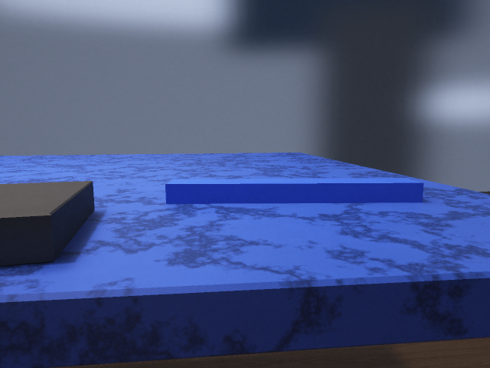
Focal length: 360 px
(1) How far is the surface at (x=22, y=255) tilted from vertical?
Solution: 0°
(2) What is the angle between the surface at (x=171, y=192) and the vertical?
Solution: 0°
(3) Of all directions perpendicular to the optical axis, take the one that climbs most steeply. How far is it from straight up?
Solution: 8°
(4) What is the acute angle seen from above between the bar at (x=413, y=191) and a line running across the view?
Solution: 0°
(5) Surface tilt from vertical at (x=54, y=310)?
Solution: 0°
